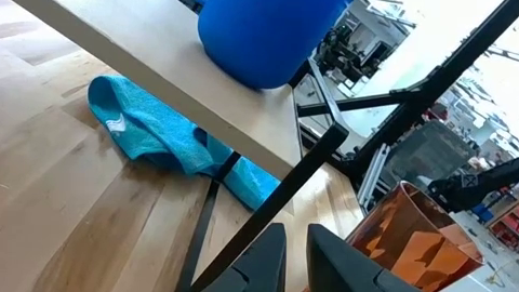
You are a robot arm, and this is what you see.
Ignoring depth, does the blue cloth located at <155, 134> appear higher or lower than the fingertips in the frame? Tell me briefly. In the frame, the blue cloth located at <155, 134> appears higher than the fingertips.
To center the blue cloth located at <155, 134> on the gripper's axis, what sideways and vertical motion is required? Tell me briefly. Shift 5.2 inches to the left and 1.0 inches down.
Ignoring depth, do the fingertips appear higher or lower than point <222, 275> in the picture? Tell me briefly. In the picture, the fingertips appear higher than point <222, 275>.
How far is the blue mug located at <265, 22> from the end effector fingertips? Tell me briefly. That's about 6.4 inches.
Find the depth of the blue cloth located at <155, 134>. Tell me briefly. The blue cloth located at <155, 134> sits about 14.5 inches away.
